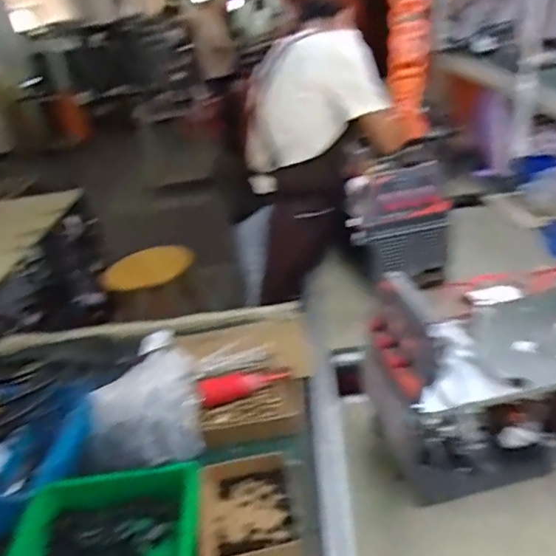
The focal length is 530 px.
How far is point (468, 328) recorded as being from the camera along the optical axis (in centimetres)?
77.2

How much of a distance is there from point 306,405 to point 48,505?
0.457 m

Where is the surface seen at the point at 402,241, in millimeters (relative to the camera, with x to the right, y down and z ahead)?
(309, -92, 1318)

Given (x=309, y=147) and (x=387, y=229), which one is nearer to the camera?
(x=387, y=229)

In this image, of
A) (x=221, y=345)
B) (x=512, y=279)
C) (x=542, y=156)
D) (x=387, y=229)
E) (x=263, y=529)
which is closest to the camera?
(x=263, y=529)

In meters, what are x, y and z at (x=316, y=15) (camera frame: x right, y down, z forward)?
(0.119, -0.803, 1.651)

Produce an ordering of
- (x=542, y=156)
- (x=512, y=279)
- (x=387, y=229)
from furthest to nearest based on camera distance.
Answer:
(x=542, y=156) → (x=387, y=229) → (x=512, y=279)

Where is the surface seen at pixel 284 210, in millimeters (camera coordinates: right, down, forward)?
(18, -180, 1435)

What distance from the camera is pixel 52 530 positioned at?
79.6 cm

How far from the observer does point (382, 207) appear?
1.283m

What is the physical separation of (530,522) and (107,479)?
2.053 ft

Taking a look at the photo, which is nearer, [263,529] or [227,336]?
[263,529]

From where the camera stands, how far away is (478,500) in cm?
77.5

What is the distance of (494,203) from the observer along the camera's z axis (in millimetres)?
1868

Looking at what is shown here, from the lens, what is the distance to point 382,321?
0.788 m

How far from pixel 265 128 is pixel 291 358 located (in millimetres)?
643

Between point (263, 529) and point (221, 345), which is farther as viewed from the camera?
point (221, 345)

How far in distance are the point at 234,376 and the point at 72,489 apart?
33.3cm

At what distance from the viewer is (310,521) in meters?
0.741

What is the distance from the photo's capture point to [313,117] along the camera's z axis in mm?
1388

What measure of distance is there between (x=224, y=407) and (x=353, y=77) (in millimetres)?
888

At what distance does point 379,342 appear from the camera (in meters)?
0.772

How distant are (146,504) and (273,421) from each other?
0.246 meters
